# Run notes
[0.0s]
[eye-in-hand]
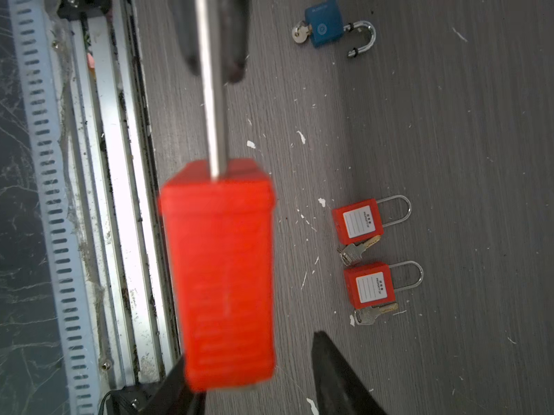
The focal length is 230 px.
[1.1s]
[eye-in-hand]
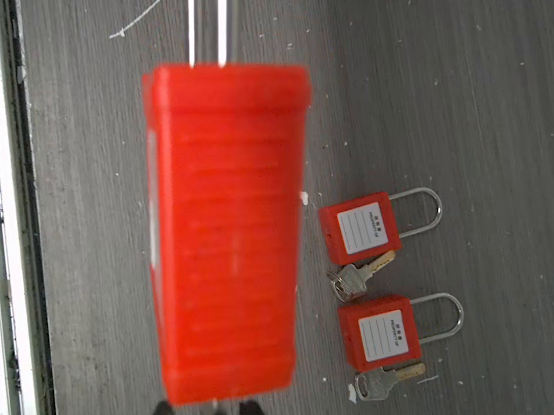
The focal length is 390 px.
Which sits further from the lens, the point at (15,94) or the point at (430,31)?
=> the point at (430,31)
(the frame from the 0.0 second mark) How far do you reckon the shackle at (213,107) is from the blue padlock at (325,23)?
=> 28.8 cm
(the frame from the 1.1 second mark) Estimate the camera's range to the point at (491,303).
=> 32.4 cm
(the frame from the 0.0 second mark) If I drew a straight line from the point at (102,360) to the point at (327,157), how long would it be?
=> 34.8 cm
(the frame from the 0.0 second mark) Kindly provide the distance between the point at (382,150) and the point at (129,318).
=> 35.7 cm
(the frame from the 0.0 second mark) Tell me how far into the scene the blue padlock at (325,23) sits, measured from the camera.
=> 26.4 cm
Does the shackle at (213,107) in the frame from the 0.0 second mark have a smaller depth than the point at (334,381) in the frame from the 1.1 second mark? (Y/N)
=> Y
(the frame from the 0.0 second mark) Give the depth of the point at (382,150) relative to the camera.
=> 28.3 cm
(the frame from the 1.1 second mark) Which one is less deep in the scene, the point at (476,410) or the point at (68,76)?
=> the point at (68,76)
